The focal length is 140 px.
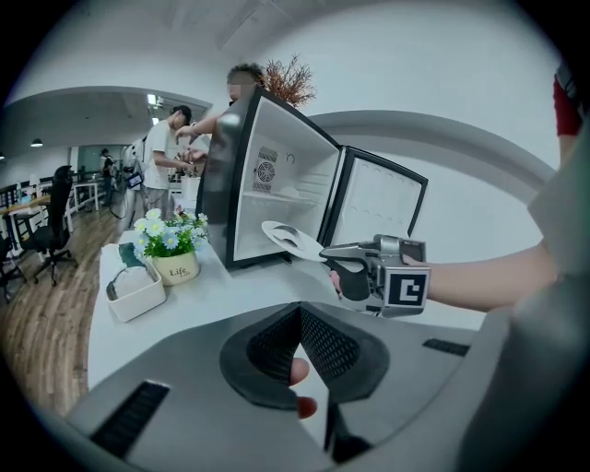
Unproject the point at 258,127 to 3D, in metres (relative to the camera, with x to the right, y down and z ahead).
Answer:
(-0.133, -0.376, 0.408)

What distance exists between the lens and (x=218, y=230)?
0.367 m

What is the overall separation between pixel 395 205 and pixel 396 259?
19.70 inches

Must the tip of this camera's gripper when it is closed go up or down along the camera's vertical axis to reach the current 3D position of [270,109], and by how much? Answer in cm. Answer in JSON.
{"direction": "up", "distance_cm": 37.4}

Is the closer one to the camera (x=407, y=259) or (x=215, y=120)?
(x=407, y=259)

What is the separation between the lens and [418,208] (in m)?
0.515

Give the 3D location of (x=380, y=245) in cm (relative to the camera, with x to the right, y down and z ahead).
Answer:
(12.9, 1.7, 19.5)

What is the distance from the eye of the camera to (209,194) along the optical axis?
428 mm

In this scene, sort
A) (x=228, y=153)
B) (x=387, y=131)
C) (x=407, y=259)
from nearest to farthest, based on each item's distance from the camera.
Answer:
(x=407, y=259)
(x=228, y=153)
(x=387, y=131)

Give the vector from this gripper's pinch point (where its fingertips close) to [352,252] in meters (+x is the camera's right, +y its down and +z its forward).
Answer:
(0.090, -0.023, 0.123)

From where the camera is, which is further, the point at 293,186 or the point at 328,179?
the point at 293,186

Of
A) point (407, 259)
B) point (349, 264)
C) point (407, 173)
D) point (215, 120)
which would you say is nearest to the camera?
point (407, 259)

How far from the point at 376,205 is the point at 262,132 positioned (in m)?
0.547

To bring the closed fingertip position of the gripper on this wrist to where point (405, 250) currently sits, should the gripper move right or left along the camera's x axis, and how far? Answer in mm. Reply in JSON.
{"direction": "right", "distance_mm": 177}

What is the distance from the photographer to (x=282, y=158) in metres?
0.580

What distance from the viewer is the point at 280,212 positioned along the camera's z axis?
0.696 m

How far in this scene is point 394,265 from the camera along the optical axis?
0.487ft

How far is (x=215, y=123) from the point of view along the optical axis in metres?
0.419

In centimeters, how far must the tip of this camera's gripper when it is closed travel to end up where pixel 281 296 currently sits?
26.9

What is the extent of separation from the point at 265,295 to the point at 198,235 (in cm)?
22.6

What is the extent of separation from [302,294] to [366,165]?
54.1 cm

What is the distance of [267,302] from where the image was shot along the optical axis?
32.0cm

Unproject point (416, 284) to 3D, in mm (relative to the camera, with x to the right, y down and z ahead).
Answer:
(141, 59, 129)

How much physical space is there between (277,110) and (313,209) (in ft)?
1.346

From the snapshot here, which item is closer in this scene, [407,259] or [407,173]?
[407,259]

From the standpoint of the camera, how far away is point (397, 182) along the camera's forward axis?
503mm

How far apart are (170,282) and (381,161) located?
0.811 metres
